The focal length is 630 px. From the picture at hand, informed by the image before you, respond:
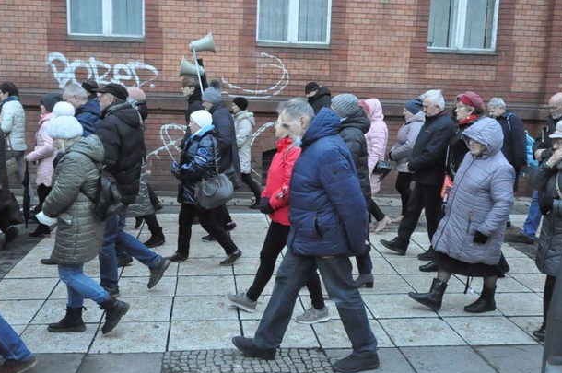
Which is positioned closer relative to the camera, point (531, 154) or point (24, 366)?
point (24, 366)

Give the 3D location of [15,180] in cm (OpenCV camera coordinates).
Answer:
(-428, -10, 1012)

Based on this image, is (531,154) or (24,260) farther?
(531,154)

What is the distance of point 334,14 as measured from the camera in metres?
10.6

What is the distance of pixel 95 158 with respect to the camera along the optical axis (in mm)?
4646

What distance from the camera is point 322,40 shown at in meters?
10.9

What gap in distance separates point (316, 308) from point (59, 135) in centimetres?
248

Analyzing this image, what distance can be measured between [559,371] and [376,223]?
517cm

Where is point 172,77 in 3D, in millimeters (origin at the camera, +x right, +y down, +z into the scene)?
(-1777, -1783, 10408)

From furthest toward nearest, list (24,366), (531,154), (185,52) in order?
(185,52), (531,154), (24,366)

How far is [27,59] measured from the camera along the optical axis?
10103 mm

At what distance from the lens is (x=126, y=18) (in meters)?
10.6

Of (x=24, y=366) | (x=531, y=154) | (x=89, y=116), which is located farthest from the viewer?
(x=531, y=154)

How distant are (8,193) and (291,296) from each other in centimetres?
410

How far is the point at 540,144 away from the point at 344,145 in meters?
5.09

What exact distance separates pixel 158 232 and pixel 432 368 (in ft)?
13.3

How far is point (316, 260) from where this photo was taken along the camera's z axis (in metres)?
4.30

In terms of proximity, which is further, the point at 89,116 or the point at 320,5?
the point at 320,5

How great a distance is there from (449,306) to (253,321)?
1.82 meters

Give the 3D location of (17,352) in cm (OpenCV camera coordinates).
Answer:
(-171, 108, 406)

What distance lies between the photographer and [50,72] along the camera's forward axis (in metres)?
10.2

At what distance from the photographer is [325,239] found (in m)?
4.17

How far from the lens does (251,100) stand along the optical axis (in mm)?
10505
